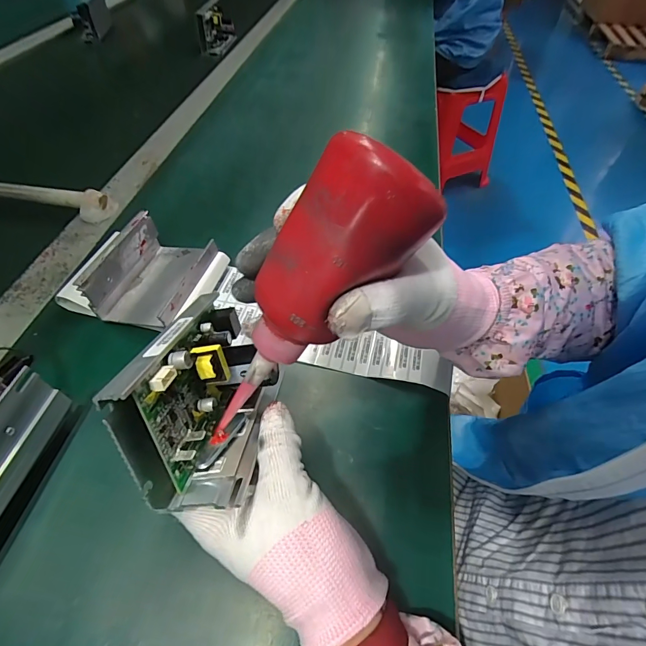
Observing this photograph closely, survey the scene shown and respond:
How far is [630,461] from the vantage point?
0.641 ft

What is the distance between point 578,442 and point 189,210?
1.517 ft

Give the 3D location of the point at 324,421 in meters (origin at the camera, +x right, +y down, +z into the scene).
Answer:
(0.001, 0.082, 0.328)

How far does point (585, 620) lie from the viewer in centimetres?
22.6

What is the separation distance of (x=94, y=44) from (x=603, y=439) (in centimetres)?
121.0

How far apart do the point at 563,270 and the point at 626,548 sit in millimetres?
183

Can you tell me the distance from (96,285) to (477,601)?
0.42m

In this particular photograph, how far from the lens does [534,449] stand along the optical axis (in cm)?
31.4

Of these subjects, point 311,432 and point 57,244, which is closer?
point 311,432

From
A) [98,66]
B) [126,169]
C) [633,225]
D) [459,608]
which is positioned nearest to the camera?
[633,225]

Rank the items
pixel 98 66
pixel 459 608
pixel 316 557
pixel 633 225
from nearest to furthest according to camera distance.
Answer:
pixel 316 557 < pixel 633 225 < pixel 459 608 < pixel 98 66

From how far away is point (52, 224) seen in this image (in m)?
0.52

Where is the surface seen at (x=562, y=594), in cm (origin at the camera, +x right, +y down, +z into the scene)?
(15.1, 17.1, 24.6)

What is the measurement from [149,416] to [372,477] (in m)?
0.18

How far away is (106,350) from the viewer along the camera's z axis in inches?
14.31

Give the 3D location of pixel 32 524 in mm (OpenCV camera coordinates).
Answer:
(-204, 142, 275)

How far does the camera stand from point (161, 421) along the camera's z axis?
201 millimetres

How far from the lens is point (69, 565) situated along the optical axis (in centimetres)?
25.7

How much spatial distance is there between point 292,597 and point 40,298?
382 mm

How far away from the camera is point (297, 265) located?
17.5 centimetres

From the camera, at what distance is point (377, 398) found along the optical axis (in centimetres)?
34.2

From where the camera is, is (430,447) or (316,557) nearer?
(316,557)
